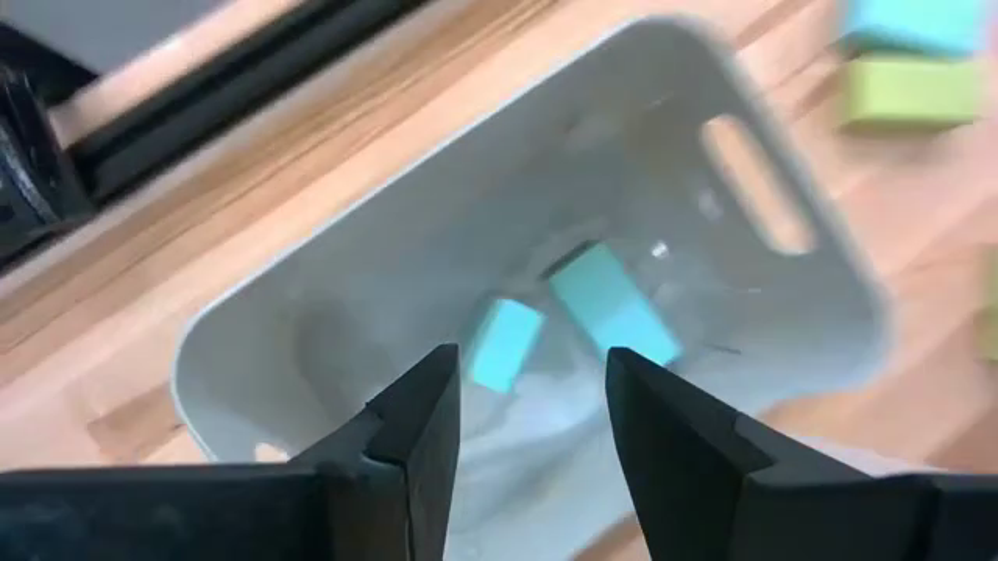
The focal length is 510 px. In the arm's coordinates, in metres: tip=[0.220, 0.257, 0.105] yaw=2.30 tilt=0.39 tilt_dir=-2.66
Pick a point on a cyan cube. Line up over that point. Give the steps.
Cyan cube: pixel (933, 28)
Going straight down, the gripper lands at: (515, 346)
Error right in the image ~ 0.208 m
Error up in the image ~ 0.143 m
Image right, in the arm's axes = (cos(yaw), sin(yaw)) = (cos(2.30), sin(2.30)) = (-0.666, 0.746)
Image up, in the arm's axes = (-sin(yaw), cos(yaw)) = (-0.746, -0.666)
Move = error right * image right + error up * image up = 0.208 * (-0.666, 0.746) + 0.143 * (-0.746, -0.666) = (-0.245, 0.060) m
New position = tip + move = (0.220, 0.257) + (-0.245, 0.060) = (-0.025, 0.317) m
Distance to move = sqrt((-0.245)**2 + 0.060**2) = 0.252 m
Lined up to begin with (within 0.02 m)? 0.252 >= 0.02, so no
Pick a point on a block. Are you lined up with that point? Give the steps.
Block: pixel (612, 310)
Going straight down, the gripper lands at: (515, 346)
Error right in the image ~ 0.048 m
Error up in the image ~ 0.010 m
Image right, in the arm's axes = (cos(yaw), sin(yaw)) = (cos(2.30), sin(2.30)) = (-0.666, 0.746)
Image up, in the arm's axes = (-sin(yaw), cos(yaw)) = (-0.746, -0.666)
Move = error right * image right + error up * image up = 0.048 * (-0.666, 0.746) + 0.010 * (-0.746, -0.666) = (-0.039, 0.029) m
New position = tip + move = (0.220, 0.257) + (-0.039, 0.029) = (0.181, 0.286) m
Distance to move = sqrt((-0.039)**2 + 0.029**2) = 0.049 m
Lined up (within 0.02 m)? 0.049 >= 0.02, so no
